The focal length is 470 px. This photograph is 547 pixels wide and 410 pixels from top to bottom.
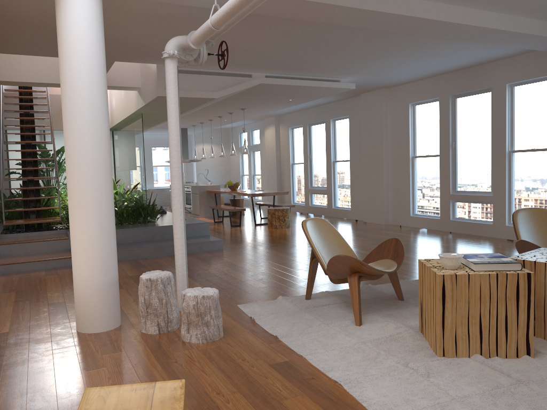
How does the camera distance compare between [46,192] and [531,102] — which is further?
[46,192]

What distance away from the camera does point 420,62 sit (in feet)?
23.2

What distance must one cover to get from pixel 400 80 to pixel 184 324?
6727 mm

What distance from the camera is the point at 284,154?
13.4 m

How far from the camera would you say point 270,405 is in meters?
2.35

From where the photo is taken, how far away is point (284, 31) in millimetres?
5272

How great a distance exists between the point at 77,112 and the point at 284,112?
31.9 ft

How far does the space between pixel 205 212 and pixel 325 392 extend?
399 inches

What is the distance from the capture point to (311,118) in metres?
12.1

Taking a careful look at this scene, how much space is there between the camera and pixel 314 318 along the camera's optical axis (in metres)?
3.64

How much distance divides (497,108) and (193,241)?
16.5 feet

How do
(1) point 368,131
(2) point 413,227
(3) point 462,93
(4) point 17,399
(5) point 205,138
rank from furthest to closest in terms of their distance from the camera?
(5) point 205,138
(1) point 368,131
(2) point 413,227
(3) point 462,93
(4) point 17,399

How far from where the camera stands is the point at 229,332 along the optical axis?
345cm

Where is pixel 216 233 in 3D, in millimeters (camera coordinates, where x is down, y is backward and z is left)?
(546, -9042, 1096)

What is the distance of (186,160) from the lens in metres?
14.0

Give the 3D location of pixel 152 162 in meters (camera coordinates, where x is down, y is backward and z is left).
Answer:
(-1.51, -16.62, 4.24)

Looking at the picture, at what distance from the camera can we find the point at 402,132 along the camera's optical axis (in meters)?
9.11

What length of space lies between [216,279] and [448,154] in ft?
16.3

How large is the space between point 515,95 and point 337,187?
16.1 feet

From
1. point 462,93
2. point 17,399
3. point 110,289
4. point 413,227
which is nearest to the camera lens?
point 17,399

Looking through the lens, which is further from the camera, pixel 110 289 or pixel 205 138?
pixel 205 138

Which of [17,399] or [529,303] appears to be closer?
[17,399]

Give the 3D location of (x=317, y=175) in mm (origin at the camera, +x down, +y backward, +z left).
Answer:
(-745, -12129, -1115)
